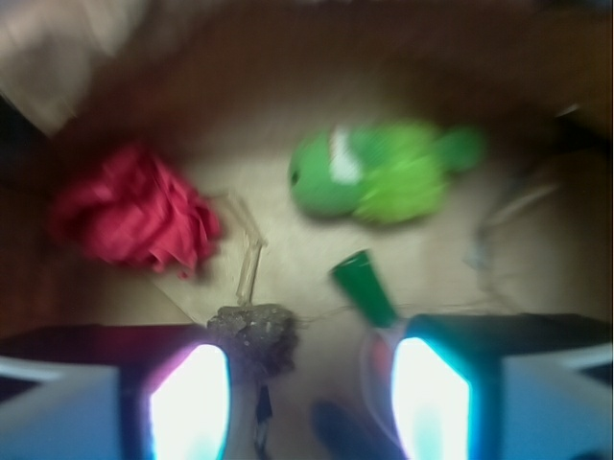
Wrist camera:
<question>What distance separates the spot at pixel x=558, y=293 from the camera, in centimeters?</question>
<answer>Roughly 12.7 cm from the viewpoint.</answer>
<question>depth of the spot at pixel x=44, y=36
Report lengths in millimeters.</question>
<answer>It's about 66 mm away.</answer>
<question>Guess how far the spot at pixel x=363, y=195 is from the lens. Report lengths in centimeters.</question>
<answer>Roughly 11.8 cm from the viewpoint.</answer>
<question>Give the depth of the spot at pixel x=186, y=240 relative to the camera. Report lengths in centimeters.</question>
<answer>11.9 cm, roughly.</answer>
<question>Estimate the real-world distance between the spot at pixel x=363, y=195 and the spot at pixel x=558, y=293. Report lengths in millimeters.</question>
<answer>Around 98 mm.</answer>
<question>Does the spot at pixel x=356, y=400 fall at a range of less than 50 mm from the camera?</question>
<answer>nope</answer>
